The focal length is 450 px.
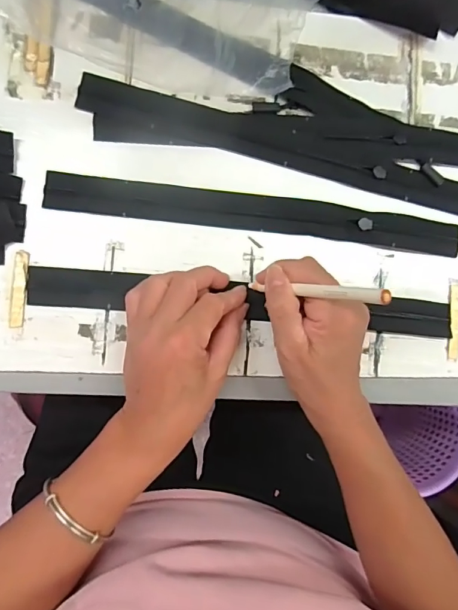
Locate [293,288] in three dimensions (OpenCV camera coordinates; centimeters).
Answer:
(4.5, -1.2, 31.9)

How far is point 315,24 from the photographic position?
385mm

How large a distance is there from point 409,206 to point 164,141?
220 mm

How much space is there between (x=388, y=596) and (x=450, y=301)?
0.240 m

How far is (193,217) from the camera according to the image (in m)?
0.365

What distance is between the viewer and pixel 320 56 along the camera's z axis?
385 mm

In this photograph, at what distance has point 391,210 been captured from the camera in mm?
392

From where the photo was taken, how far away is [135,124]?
0.356 m

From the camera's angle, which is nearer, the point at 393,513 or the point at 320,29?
the point at 393,513

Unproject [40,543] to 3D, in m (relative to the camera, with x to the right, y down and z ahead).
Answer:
(-0.131, 0.165, 0.313)

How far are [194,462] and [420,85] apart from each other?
459 mm

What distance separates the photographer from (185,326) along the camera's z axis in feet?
0.996

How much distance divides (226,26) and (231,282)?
18.6 centimetres

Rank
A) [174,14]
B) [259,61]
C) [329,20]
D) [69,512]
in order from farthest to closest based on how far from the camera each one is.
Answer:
[329,20] → [259,61] → [69,512] → [174,14]

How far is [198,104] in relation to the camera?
1.200ft

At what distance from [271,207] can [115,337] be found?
0.167 meters

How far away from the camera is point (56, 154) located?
344 mm

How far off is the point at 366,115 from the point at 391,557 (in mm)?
355

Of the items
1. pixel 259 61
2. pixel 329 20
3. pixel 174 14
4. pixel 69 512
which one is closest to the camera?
pixel 174 14

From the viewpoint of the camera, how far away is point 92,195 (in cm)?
34.8

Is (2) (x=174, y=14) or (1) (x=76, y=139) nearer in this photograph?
(2) (x=174, y=14)

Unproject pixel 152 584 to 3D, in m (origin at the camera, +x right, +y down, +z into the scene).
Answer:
(-0.047, 0.170, 0.279)

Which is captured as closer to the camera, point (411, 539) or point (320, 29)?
point (411, 539)
